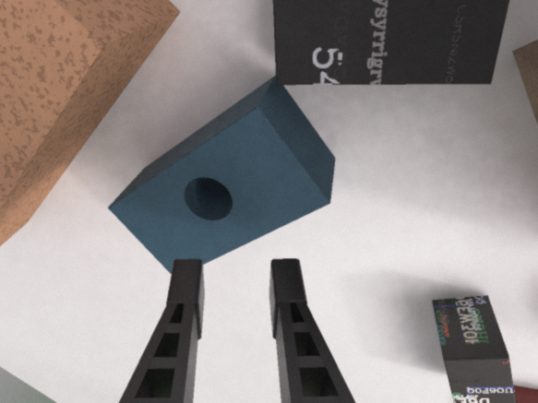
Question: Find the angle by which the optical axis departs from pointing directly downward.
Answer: ~35°

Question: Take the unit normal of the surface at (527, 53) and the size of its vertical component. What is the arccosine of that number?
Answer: ~90°

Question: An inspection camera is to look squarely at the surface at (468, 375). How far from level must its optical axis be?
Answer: ~90°

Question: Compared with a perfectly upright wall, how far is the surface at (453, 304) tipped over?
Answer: ~0°

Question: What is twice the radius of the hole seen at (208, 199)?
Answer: ~20 millimeters

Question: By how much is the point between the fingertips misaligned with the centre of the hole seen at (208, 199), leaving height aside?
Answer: ~22 millimeters

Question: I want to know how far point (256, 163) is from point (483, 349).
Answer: ~128 millimeters

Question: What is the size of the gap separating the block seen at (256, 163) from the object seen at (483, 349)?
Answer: ~92 millimeters

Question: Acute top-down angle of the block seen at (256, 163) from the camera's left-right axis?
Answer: ~37°

